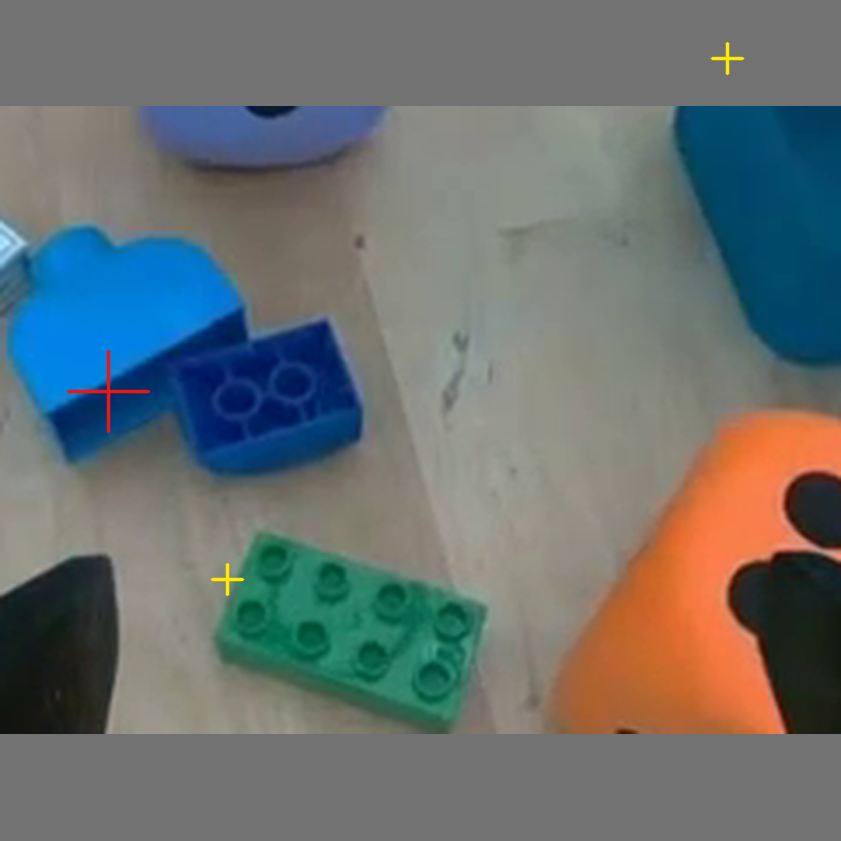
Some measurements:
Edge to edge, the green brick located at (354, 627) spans 3.3 cm.
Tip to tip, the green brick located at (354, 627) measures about 6.4 cm.
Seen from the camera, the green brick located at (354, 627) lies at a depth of 28.5 cm.
